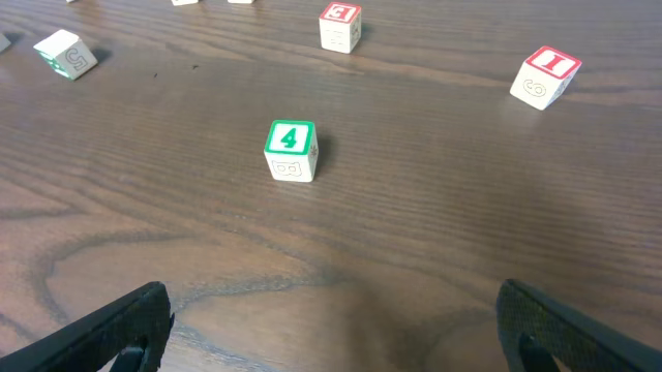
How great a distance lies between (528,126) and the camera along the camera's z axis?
253mm

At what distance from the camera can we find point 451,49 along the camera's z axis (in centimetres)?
31.0

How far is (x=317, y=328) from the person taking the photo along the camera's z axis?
0.185m

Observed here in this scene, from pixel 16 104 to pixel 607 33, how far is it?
0.550 meters

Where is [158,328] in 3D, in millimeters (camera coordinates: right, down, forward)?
(-46, 39, 91)

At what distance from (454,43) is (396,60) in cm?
6.0

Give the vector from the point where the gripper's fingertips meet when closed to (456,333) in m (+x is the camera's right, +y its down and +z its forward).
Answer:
(0.069, 0.045, 0.084)

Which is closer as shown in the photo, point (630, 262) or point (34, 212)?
point (630, 262)

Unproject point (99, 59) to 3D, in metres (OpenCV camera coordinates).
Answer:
(-0.232, -0.127, 0.338)

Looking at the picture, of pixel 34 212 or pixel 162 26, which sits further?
pixel 162 26

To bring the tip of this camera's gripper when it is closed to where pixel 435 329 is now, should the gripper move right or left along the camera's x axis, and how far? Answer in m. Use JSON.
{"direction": "right", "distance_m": 0.059}

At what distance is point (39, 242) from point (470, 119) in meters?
0.323

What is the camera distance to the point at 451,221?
0.214m

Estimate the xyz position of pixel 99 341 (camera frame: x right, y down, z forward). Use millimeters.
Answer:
(-47, 33, 69)

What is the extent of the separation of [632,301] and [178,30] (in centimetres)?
43.6

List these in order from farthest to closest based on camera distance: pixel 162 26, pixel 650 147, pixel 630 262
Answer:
pixel 162 26, pixel 650 147, pixel 630 262

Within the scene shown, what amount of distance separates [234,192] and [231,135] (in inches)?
2.16

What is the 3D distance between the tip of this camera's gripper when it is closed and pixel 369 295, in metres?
0.105

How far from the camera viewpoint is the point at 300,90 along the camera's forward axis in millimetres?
292

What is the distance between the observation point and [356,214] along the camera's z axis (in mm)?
223

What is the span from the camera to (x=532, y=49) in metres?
0.302

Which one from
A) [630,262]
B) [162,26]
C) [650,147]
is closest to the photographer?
[630,262]

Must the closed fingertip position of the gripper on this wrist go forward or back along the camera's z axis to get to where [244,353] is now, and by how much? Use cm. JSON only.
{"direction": "forward", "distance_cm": 8.6}

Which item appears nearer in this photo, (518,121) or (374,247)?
(374,247)

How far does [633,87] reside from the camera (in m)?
0.268

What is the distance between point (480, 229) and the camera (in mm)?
210
